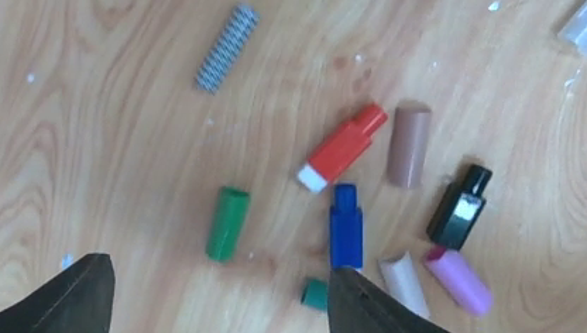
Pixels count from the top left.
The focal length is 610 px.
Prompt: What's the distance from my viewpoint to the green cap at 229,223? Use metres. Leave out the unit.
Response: 0.248

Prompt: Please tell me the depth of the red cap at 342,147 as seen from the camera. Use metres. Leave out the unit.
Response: 0.237

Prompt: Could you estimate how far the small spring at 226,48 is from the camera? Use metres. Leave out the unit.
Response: 0.238

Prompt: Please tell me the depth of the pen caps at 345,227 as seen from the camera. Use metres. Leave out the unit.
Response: 0.244

